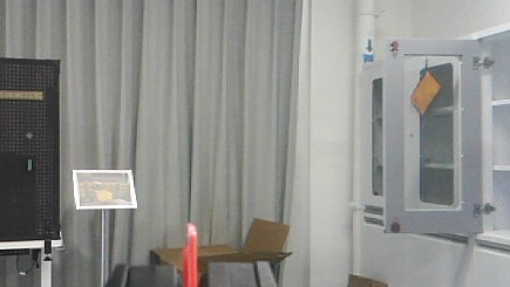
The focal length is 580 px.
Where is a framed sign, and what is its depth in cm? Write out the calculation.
Pixel: (99, 188)
Opposite edges: (74, 189), (134, 189)
Span in the image = 134 - 74 = 60 px
Real span: about 28.2 cm
Distance = focal length * real span / span in the image = 580 * 28.2 / 60 = 272.6 cm
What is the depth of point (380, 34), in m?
3.48
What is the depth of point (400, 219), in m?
2.34
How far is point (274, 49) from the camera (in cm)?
341.0
